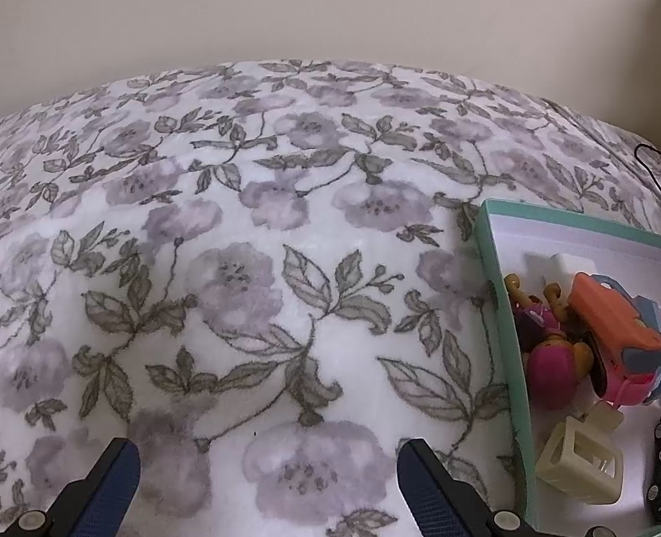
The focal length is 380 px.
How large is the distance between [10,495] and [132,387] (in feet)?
0.39

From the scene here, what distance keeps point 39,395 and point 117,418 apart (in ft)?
0.23

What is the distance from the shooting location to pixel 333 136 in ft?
1.13

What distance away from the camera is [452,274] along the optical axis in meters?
0.25

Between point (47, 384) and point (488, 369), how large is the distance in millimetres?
285

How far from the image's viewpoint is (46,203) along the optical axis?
1.020ft

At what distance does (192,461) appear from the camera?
6.74 inches

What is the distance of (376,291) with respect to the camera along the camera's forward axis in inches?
9.48

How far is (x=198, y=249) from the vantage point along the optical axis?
0.26m

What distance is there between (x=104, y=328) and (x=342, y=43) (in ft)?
1.52

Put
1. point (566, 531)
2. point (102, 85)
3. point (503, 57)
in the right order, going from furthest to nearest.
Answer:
point (102, 85), point (503, 57), point (566, 531)

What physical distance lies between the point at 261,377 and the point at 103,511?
0.459ft

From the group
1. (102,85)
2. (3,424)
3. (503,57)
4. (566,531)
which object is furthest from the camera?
(102,85)

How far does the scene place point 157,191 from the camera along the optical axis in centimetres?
30.1

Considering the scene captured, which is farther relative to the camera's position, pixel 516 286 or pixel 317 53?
pixel 317 53

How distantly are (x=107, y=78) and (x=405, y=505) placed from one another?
696 millimetres

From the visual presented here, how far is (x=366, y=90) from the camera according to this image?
0.41 m

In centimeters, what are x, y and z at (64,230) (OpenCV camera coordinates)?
(-23.4, -4.6, 28.1)

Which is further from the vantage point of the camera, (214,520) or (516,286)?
(516,286)

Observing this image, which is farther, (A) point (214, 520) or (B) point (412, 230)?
(B) point (412, 230)

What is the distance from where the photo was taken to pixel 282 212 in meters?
0.28

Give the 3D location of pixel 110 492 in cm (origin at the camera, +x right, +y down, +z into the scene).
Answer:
(-5.4, 5.5, 7.1)

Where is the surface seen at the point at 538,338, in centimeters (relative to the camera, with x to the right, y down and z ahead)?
(12.3, 3.4, 19.6)
